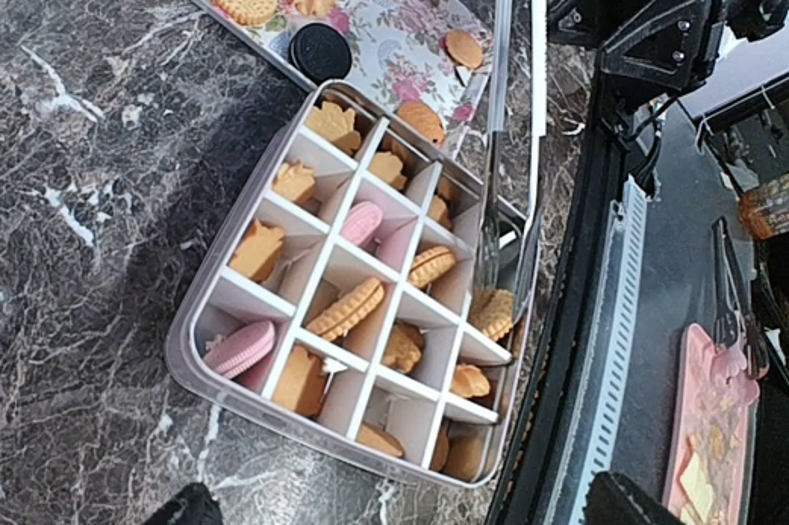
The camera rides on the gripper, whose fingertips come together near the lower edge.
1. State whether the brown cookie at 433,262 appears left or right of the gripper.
Right
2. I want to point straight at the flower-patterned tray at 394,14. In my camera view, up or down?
Up
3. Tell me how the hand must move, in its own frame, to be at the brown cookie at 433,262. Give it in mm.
Right by 18 mm, down by 47 mm, forward by 202 mm
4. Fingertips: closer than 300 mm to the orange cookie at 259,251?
Yes
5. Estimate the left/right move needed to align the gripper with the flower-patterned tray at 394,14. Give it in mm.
Left by 6 mm
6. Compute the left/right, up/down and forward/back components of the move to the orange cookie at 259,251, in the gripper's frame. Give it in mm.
Left by 71 mm, down by 22 mm, forward by 162 mm
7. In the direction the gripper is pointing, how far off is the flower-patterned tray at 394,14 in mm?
400 mm
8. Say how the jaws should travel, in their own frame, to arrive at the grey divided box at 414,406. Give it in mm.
Right by 6 mm, down by 112 mm, forward by 153 mm
